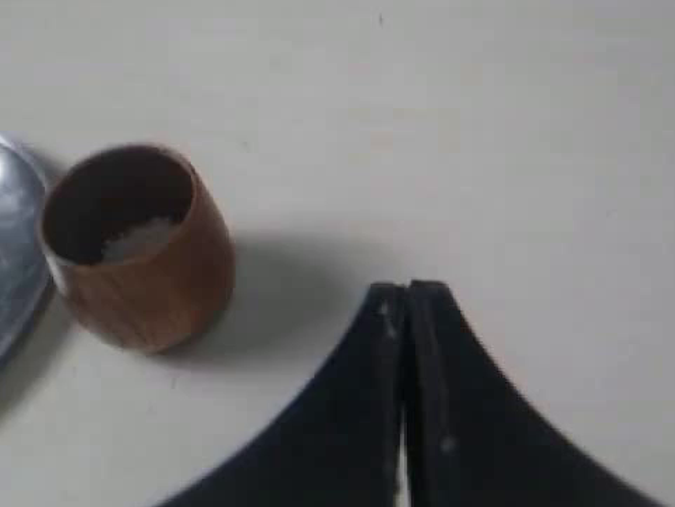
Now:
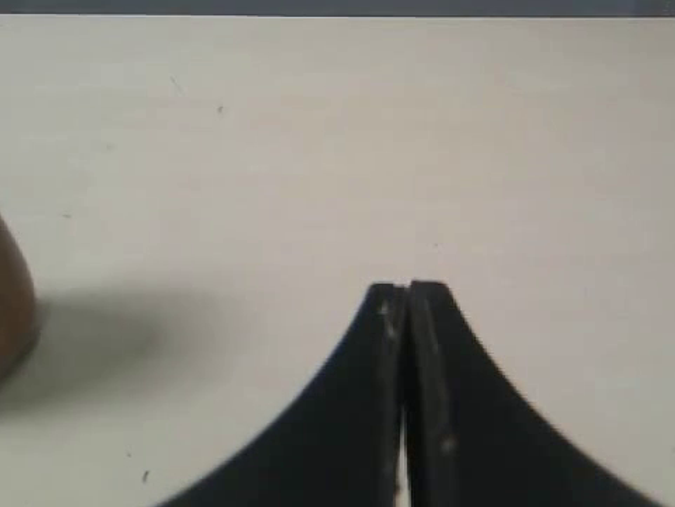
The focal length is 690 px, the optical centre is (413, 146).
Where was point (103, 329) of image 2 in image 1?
[289, 279]
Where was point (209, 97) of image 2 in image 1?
[369, 8]
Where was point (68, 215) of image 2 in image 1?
[245, 145]
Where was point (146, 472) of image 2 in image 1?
hidden
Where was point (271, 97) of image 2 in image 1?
[432, 11]
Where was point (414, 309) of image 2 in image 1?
on the gripper
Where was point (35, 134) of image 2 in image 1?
[205, 45]
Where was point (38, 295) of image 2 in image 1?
[227, 235]
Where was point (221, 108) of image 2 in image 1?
[382, 24]
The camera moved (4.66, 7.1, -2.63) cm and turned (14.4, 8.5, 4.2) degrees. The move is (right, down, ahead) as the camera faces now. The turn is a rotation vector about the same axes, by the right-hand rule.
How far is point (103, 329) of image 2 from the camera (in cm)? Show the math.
Match in image 1: (289, 279)
Lens distortion: small
With the camera's turn undone = (289, 279) rotated by (-14.4, -8.5, -4.2) degrees = (181, 497)
Parallax in y = 497 - 329 = 168 px
Pixels from centre = 497 - 146 = 351 px
Depth = (focal length · move down - pixels from centre · move ahead) / parallax = (690 · 7.1 - 351 · (-2.63)) / 168 = (4899 - (-923.13)) / 168 = 5822.13 / 168 = 34.7 cm
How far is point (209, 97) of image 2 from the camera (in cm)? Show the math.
Match in image 1: (369, 8)
Lens distortion: small
With the camera's turn undone = (369, 8) rotated by (-14.4, -8.5, -4.2) degrees = (262, 190)
Parallax in y = 190 - 97 = 93 px
Pixels from centre = 190 - 146 = 44 px
Depth = (focal length · move down - pixels from centre · move ahead) / parallax = (690 · 7.1 - 44 · (-2.63)) / 93 = (4899 - (-115.72)) / 93 = 5014.72 / 93 = 53.9 cm
